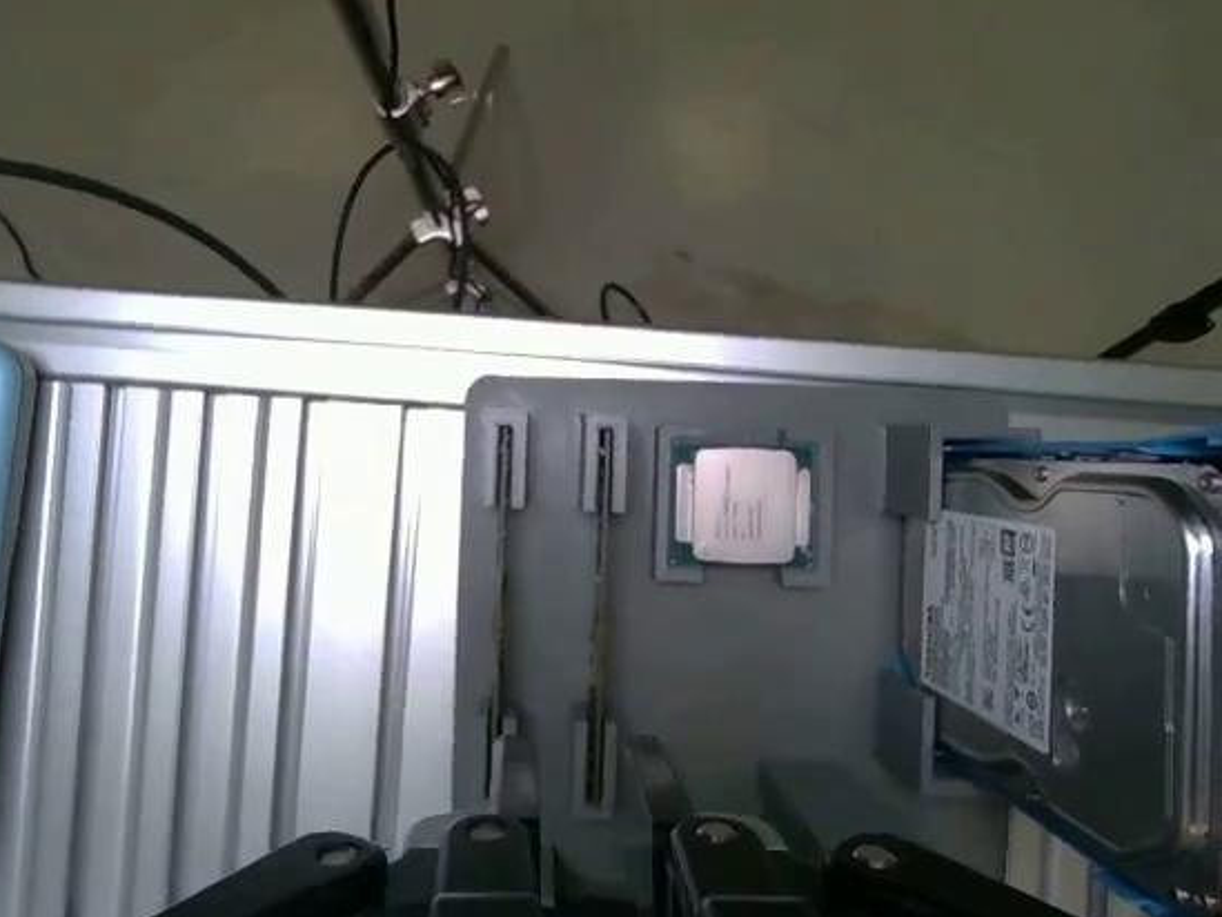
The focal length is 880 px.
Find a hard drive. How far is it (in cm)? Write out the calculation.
Location: (1125, 773)
Edges: (1079, 461), (1079, 846)
Size in the image = 846 - 461 = 385 px
Physical size ≈ 9.9 cm
Distance = focal length · physical size / size in the image = 880 · 9.9 / 385 = 22.6 cm
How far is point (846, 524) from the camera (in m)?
0.333
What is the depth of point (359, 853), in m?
0.093
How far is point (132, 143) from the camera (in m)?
1.228
